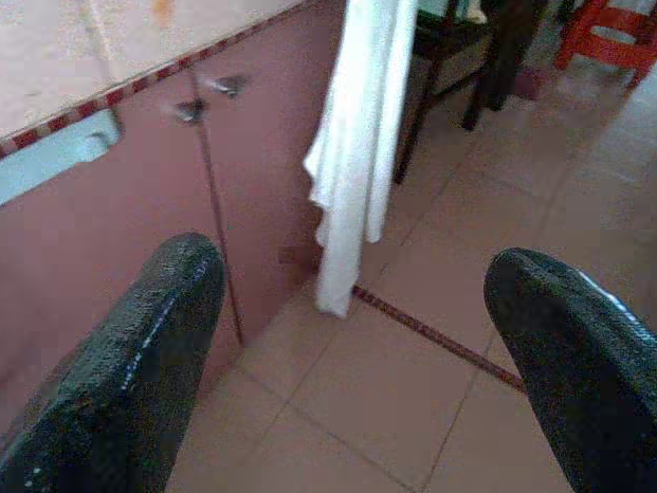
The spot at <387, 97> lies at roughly 583 millimeters from the camera.
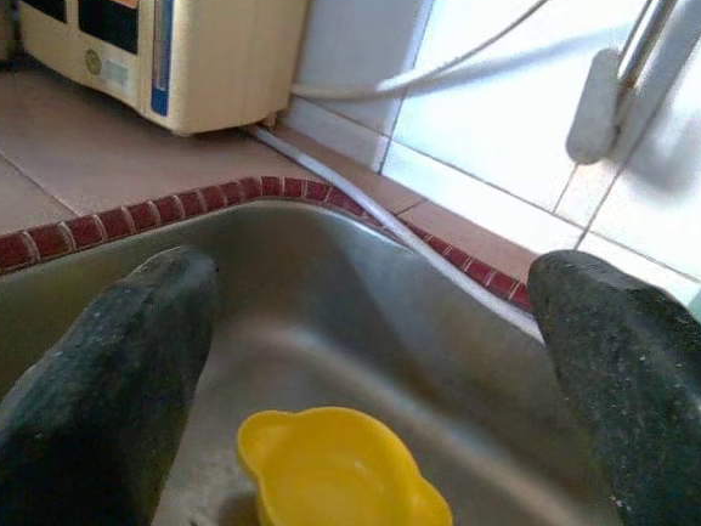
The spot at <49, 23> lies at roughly 406 millimeters from the camera.
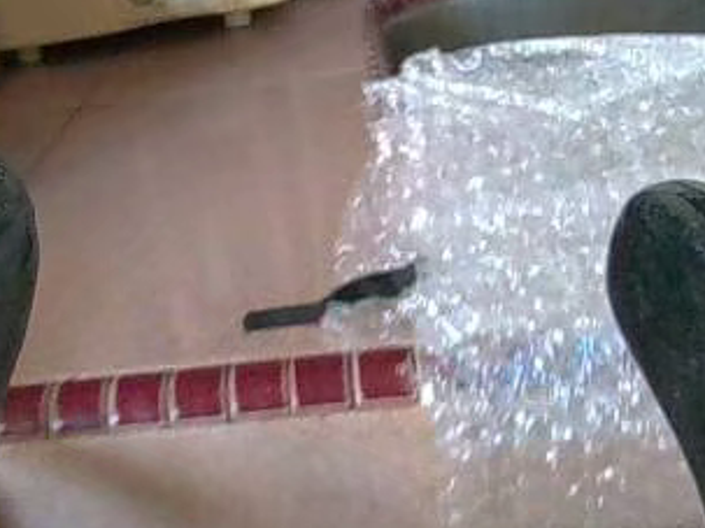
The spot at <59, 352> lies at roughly 337 millimeters from the camera.
